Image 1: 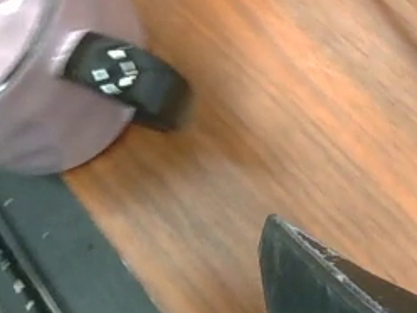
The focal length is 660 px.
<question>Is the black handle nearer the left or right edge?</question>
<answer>left</answer>
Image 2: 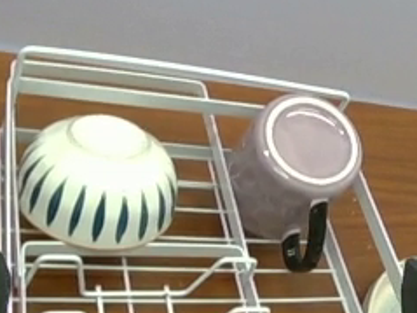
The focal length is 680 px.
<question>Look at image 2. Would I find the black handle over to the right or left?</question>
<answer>right</answer>
